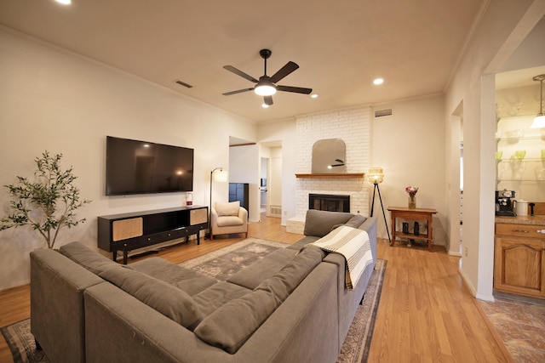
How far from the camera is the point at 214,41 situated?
2656 millimetres

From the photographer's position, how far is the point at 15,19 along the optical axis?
2.31 metres

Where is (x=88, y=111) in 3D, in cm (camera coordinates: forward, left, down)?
(308, 259, -98)

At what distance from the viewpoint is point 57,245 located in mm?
2832

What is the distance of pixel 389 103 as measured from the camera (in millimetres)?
4641

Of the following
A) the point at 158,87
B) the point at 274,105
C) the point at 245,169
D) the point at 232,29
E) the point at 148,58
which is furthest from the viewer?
the point at 245,169

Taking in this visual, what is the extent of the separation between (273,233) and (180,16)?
13.7 feet

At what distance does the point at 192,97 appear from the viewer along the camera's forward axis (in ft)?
14.5

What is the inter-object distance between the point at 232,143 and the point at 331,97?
11.1 feet

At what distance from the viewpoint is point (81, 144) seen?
3021 millimetres

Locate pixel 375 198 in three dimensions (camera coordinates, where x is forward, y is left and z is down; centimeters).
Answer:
(480, -225, 37)

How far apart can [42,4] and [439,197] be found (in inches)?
243

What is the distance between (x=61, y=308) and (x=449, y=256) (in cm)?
470

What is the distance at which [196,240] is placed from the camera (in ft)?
14.6

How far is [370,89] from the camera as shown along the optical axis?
158 inches

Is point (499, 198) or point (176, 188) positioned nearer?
point (499, 198)

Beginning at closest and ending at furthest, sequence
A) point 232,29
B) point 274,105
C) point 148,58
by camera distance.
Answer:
point 232,29 → point 148,58 → point 274,105

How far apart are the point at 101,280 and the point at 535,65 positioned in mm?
4108

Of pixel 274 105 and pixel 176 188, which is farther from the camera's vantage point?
pixel 274 105

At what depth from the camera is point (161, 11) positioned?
7.24 feet

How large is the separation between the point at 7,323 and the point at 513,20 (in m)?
4.75

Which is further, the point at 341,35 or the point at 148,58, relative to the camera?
the point at 148,58

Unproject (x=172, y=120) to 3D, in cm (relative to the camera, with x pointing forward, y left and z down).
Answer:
(412, 188, -115)
